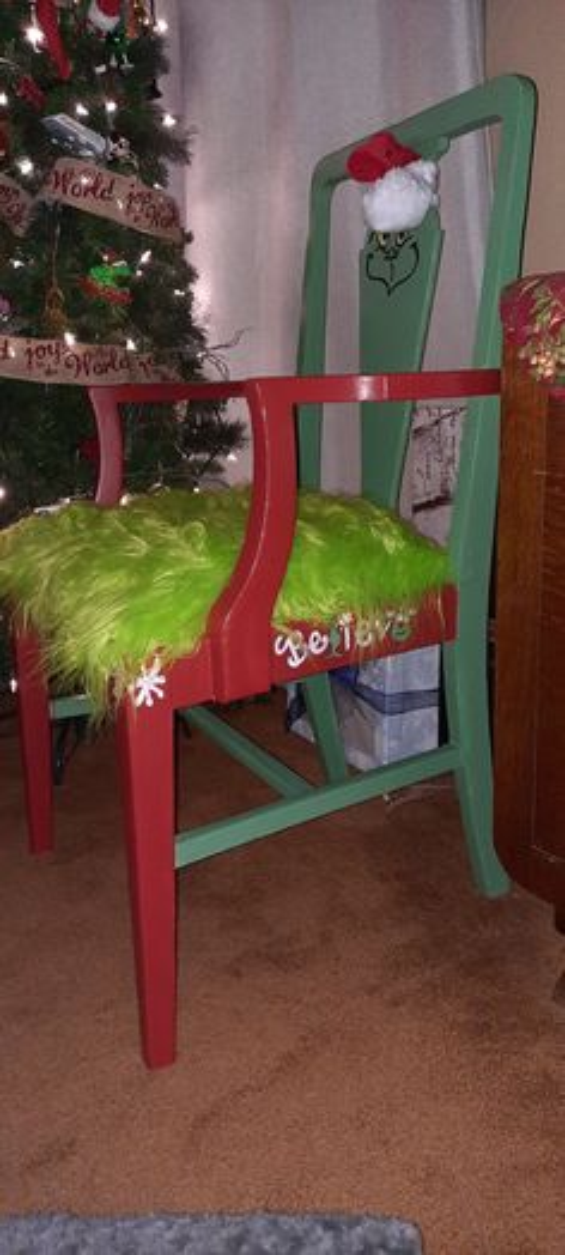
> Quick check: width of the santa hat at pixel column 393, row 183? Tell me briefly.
About 0.1 m, judging by the image.
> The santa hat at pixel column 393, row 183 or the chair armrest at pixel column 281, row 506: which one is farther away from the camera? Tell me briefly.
Farther: the santa hat
